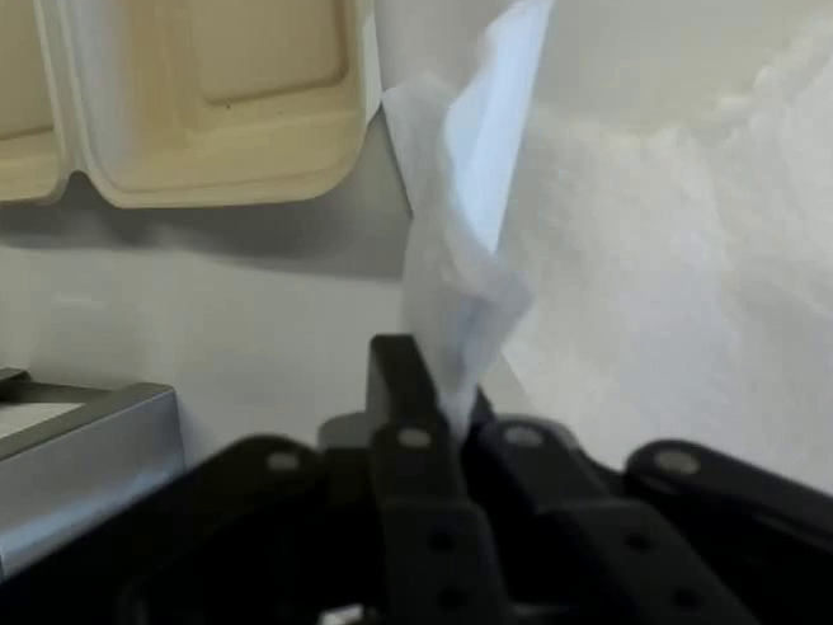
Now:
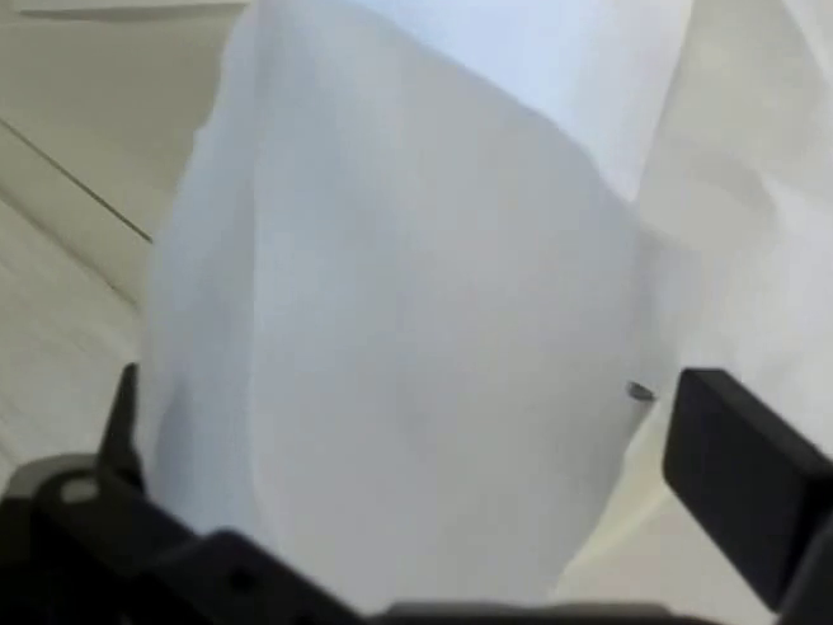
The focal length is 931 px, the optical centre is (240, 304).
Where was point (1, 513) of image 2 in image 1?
on the gripper
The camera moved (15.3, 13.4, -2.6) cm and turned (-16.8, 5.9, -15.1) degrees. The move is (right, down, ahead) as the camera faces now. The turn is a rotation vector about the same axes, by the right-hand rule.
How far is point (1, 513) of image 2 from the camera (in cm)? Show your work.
Match in image 1: it moves with the camera, so can't triangulate
Estimated depth ~ 11.9 cm
